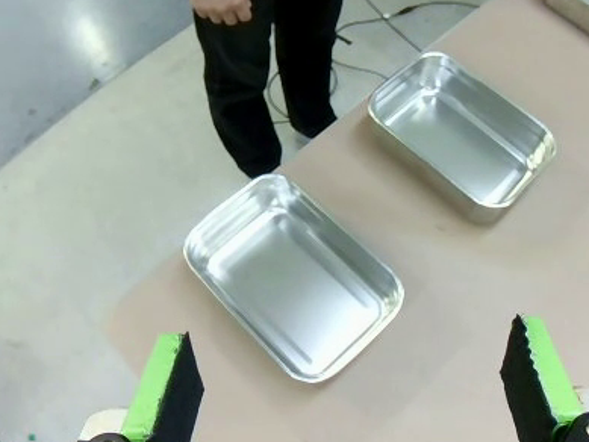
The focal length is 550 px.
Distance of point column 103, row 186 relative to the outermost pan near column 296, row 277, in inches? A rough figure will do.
Approximately 50 inches.

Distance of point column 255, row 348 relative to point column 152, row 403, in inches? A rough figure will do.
Approximately 16 inches.

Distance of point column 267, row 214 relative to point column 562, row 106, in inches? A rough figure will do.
Approximately 15 inches.

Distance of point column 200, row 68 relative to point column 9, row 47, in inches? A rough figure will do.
Approximately 34 inches.

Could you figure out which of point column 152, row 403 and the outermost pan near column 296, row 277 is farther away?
The outermost pan near column 296, row 277.

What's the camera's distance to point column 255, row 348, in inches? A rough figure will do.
Approximately 20 inches.

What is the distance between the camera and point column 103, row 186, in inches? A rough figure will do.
Approximately 64 inches.

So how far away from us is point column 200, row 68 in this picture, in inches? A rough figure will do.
Approximately 71 inches.

